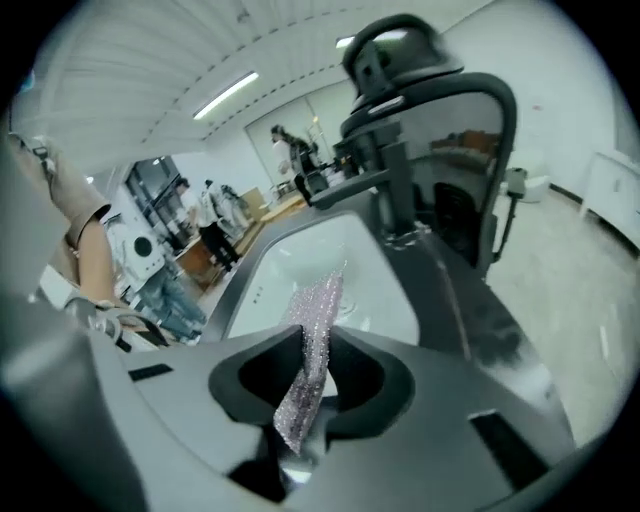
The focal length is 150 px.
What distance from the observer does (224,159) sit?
133.94 inches

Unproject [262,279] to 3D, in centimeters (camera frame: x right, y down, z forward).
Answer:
(-15.2, 7.2, 39.2)

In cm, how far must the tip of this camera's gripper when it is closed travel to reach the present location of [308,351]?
2.0

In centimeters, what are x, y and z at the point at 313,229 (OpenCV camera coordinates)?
(-1.7, -7.5, 48.0)

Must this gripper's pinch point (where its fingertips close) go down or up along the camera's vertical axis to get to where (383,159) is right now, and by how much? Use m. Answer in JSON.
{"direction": "up", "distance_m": 0.180}

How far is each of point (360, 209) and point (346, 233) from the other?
81 millimetres

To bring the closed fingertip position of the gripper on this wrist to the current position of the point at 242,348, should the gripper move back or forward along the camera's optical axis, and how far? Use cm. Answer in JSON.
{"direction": "back", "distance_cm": 4.5}

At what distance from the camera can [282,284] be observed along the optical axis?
44.2 centimetres

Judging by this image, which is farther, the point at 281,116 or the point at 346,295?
the point at 281,116

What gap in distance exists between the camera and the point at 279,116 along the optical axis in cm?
303.5

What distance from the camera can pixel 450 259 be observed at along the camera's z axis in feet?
0.55

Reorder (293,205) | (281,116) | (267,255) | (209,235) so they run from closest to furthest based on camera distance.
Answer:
(267,255), (209,235), (293,205), (281,116)

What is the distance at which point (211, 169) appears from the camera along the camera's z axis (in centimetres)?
342.7

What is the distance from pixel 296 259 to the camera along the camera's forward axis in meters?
0.47

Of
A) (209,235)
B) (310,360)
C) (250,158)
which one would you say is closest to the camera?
(310,360)

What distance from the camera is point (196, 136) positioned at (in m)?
2.78

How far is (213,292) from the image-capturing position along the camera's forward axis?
79.70 inches

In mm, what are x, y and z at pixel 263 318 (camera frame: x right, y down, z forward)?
(-128, 152, 323)

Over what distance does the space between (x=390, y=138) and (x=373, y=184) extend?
0.218ft

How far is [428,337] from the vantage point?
11.8cm

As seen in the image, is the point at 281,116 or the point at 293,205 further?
the point at 281,116

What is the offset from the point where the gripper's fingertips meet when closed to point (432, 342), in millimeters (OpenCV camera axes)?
(117, 33, 6)

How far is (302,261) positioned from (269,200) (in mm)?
4154

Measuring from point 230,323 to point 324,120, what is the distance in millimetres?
4389

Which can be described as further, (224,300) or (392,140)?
(224,300)

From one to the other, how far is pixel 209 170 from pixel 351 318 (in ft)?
16.50

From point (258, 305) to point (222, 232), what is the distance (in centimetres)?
236.0
